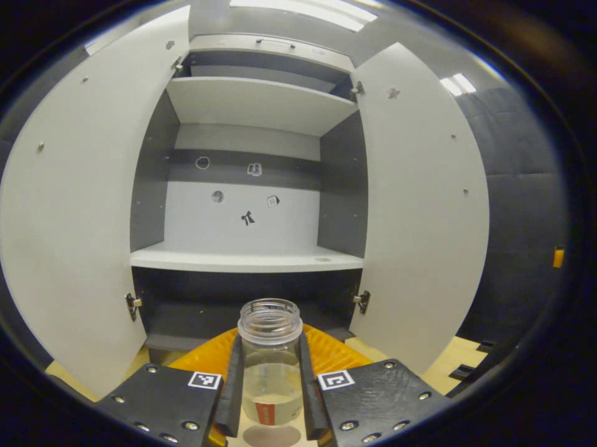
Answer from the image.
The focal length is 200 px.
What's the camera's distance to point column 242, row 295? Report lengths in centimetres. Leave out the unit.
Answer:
57.3
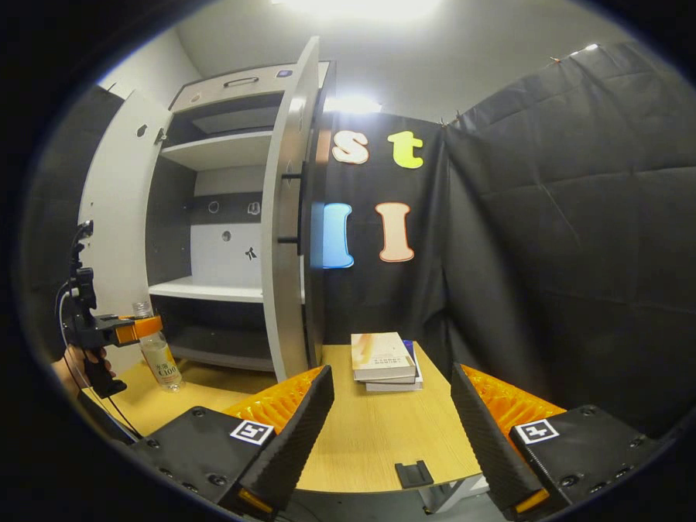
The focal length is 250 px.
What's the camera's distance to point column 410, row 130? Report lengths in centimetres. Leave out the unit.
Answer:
121.6
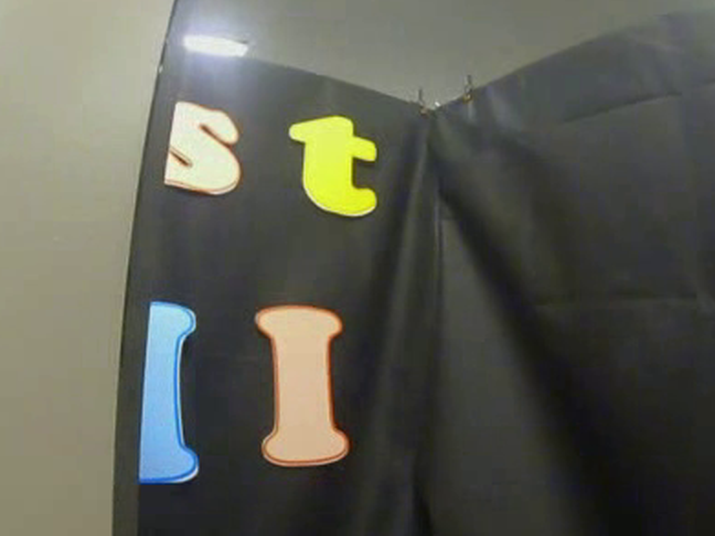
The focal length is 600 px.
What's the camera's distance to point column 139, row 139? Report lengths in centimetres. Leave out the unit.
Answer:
36.7
